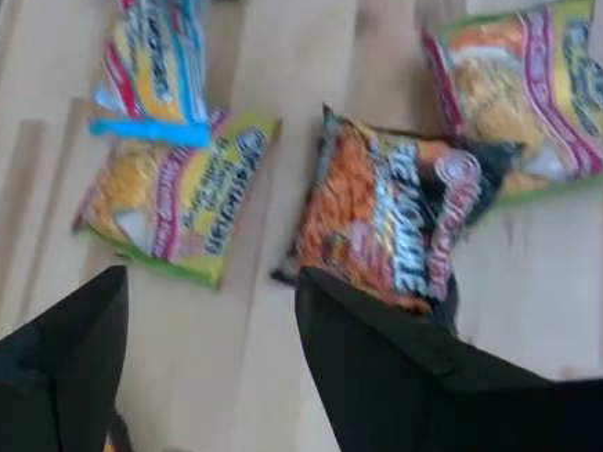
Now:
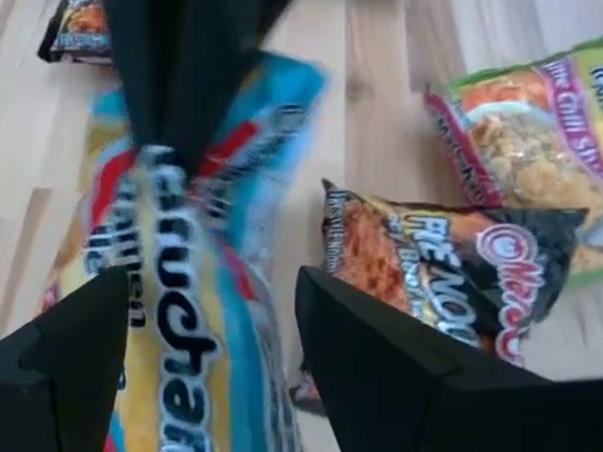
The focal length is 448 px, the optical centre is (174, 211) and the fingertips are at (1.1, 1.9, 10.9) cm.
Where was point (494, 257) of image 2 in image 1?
[447, 177]
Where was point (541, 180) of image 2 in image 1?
[498, 117]
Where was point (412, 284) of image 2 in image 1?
[381, 194]
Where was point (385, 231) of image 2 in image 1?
[366, 152]
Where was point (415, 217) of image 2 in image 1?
[392, 142]
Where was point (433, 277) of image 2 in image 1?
[398, 190]
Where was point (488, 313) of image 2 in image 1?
[432, 218]
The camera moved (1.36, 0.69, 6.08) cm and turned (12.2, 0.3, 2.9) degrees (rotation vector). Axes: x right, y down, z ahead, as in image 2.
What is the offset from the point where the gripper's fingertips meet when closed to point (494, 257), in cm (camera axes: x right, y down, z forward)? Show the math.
Same point in image 1: (447, 177)
Lens distortion: small
Corrected for the turn = (447, 177) rotated by (-12.2, -0.3, -2.9) degrees = (445, 259)
Disparity in x = 445 - 494 = -49 px
Pixels from centre = 445 - 174 = 271 px
Depth = (focal length * move right - pixels from centre * move ahead) / disparity = (448 * 1.36 - 271 * 6.08) / (-49) = (609.28 - 1647.68) / (-49) = -1038.4 / (-49) = 21.2 cm
Right of the camera ~ 15.3 cm
Down from the camera ~ 2.2 cm
Offset = (right, down, depth) - fingertips = (15.3, 2.2, 21.2) - (1.1, 1.9, 10.9) = (14.2, 0.3, 10.3) cm
Between the fingers? no
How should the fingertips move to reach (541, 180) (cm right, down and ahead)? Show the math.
Same point in image 1: (498, 117)
Lens distortion: small
Corrected for the turn = (498, 117) rotated by (-12.2, -0.3, -2.9) degrees = (484, 198)
Disparity in x = 484 - 541 = -57 px
Pixels from centre = 484 - 174 = 310 px
Depth = (focal length * move right - pixels from centre * move ahead) / disparity = (448 * 1.36 - 310 * 6.08) / (-57) = (609.28 - 1884.8) / (-57) = -1275.52 / (-57) = 22.4 cm
Right of the camera ~ 18.6 cm
Down from the camera ~ -1.6 cm
Offset = (right, down, depth) - fingertips = (18.6, -1.6, 22.4) - (1.1, 1.9, 10.9) = (17.5, -3.5, 11.5) cm
Between the fingers? no
